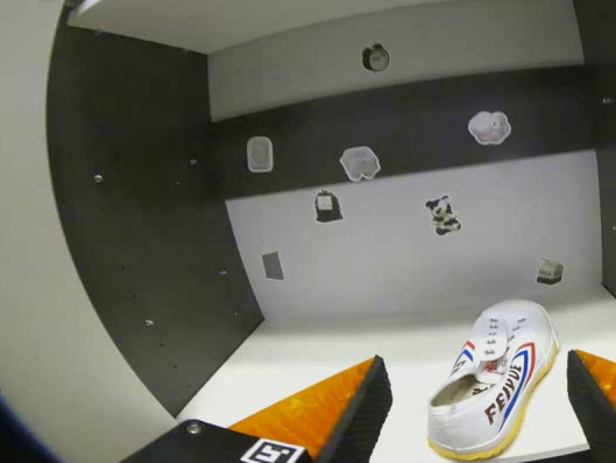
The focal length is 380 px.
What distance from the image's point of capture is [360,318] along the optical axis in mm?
597

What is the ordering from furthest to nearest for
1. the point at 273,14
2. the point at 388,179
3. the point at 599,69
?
the point at 388,179
the point at 273,14
the point at 599,69

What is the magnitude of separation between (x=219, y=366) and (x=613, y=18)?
670mm

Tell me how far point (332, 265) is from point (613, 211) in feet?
1.36

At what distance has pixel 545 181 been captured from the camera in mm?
412

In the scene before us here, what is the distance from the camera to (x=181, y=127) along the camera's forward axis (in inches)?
19.78

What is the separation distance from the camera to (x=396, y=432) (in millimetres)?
320

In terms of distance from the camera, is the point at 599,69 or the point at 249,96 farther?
the point at 249,96

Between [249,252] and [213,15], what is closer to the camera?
[213,15]

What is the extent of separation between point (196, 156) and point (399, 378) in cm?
43.4

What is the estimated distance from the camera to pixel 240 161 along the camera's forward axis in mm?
587

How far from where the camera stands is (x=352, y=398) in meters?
0.12

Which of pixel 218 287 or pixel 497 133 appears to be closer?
pixel 497 133

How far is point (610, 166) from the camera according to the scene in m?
0.31

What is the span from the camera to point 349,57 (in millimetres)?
464

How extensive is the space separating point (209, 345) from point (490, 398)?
361mm

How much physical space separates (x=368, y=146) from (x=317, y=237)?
0.18 metres

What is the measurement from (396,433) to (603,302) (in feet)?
1.07

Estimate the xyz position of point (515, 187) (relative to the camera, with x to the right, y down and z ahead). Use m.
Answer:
(0.271, -0.065, 0.433)

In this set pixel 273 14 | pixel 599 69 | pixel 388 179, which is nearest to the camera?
pixel 599 69

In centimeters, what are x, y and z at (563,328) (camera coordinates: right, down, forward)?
(29.9, 15.0, 37.0)

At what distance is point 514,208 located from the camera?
0.44 meters

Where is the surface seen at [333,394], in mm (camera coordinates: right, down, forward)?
(4, 68, 128)
